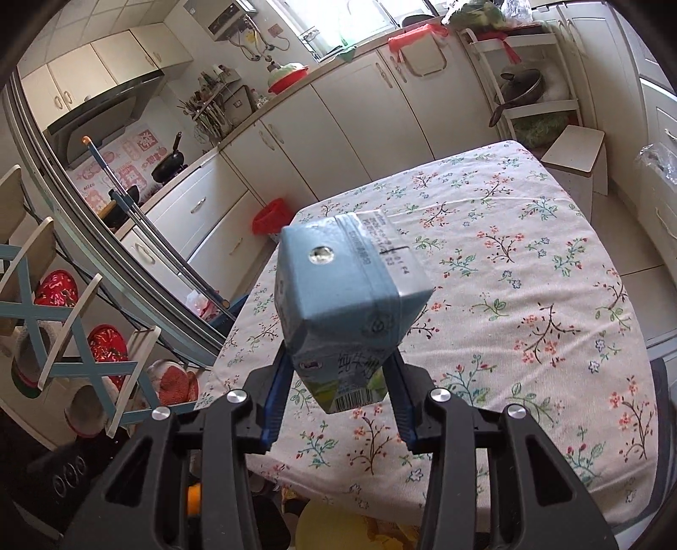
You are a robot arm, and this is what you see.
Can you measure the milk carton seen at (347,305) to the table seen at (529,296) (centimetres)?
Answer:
Somewhere around 18.7 centimetres.
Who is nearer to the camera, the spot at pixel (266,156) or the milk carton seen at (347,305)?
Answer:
The milk carton seen at (347,305), it seems.
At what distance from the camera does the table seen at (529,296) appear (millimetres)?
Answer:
174 millimetres, roughly.
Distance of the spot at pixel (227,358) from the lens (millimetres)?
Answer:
It's roughly 345 millimetres from the lens.
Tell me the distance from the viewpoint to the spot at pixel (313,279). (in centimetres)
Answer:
The camera is 7.8 centimetres from the spot at pixel (313,279).
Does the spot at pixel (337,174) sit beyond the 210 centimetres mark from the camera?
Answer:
no
